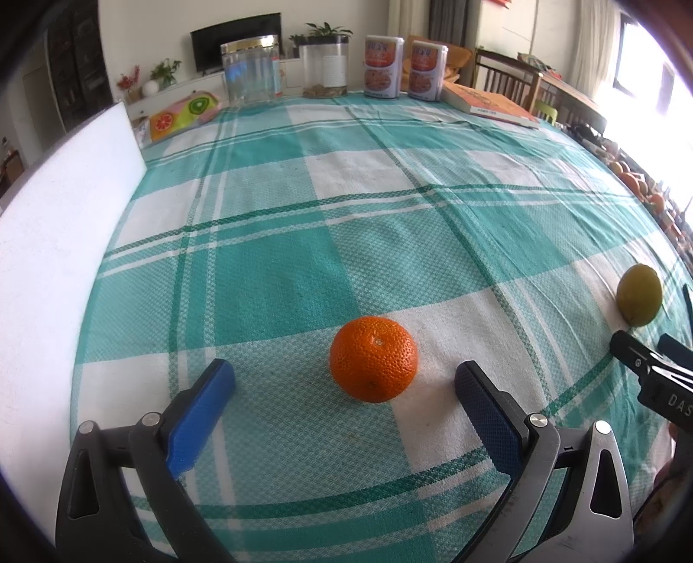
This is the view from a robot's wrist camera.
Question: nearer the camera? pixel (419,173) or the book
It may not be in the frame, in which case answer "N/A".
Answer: Pixel (419,173).

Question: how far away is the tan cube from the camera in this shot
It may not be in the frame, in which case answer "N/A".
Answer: N/A

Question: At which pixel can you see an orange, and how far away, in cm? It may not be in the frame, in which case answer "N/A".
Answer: (373,365), 8.8cm

